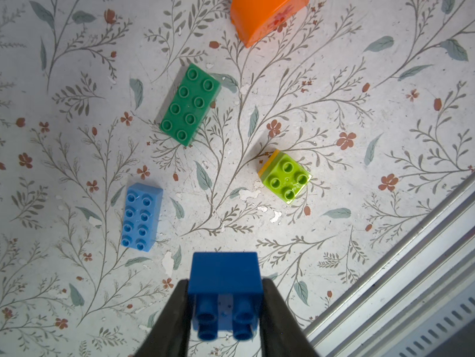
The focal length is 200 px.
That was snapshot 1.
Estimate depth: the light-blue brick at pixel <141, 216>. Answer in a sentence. The light-blue brick at pixel <141, 216> appears at a camera distance of 205 mm.
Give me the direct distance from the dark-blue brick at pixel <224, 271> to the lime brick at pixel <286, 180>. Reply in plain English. Straight-line distance, the dark-blue brick at pixel <224, 271> to the lime brick at pixel <286, 180>: 113 mm.
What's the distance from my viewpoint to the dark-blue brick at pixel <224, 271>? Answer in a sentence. The range from the camera to the dark-blue brick at pixel <224, 271> is 84 mm.
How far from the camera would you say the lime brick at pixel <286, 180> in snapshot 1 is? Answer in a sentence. The lime brick at pixel <286, 180> in snapshot 1 is at a depth of 180 mm.
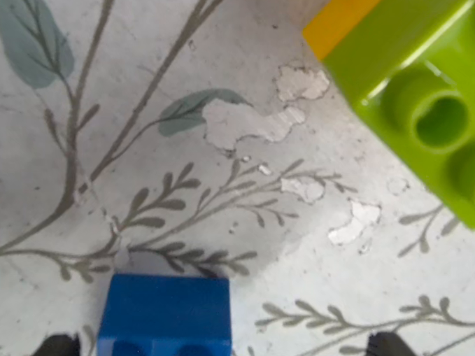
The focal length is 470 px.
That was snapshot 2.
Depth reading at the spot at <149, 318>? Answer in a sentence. The camera is separated from the spot at <149, 318> by 115 mm.
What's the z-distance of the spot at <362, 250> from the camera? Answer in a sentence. The range from the camera to the spot at <362, 250> is 120 mm.
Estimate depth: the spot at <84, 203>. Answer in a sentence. The spot at <84, 203> is at a depth of 112 mm.
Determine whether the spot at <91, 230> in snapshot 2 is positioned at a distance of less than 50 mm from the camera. No.
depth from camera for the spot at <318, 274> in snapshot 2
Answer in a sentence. Measured from the camera, the spot at <318, 274> in snapshot 2 is 124 mm away.
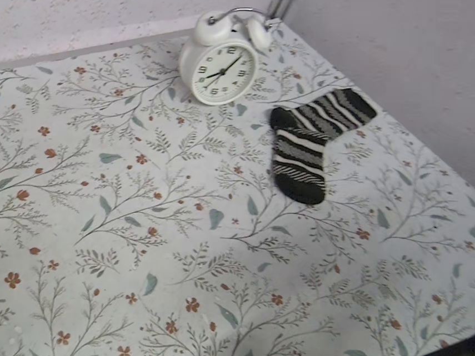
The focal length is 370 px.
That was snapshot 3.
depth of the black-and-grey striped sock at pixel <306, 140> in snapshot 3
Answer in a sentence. As far as I can tell, the black-and-grey striped sock at pixel <306, 140> in snapshot 3 is 647 mm from the camera.
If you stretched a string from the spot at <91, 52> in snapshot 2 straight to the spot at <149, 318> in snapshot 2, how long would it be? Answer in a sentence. The estimated distance from the spot at <149, 318> in snapshot 2 to the spot at <91, 52> in snapshot 2 is 59 mm.
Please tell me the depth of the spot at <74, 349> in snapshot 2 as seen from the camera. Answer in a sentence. The spot at <74, 349> in snapshot 2 lies at roughly 97 mm from the camera.
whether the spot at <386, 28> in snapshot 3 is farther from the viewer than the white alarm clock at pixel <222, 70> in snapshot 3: Yes.
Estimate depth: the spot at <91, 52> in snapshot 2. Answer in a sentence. Seen from the camera, the spot at <91, 52> in snapshot 2 lies at a depth of 93 mm.
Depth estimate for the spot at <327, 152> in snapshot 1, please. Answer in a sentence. The spot at <327, 152> in snapshot 1 has a depth from the camera of 204 mm.
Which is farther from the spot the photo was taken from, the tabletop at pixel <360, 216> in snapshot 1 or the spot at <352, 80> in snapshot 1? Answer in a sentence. Between the tabletop at pixel <360, 216> in snapshot 1 and the spot at <352, 80> in snapshot 1, the greater distance from the camera belongs to the tabletop at pixel <360, 216> in snapshot 1.
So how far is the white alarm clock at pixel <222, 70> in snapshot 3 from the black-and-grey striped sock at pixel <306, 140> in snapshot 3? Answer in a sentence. A straight line from the white alarm clock at pixel <222, 70> in snapshot 3 to the black-and-grey striped sock at pixel <306, 140> in snapshot 3 would be 169 mm long.
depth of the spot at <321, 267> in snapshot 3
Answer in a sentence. Looking through the camera, the spot at <321, 267> in snapshot 3 is about 513 mm away.
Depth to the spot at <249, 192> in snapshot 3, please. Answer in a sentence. In camera coordinates, the spot at <249, 192> in snapshot 3 has a depth of 541 mm.
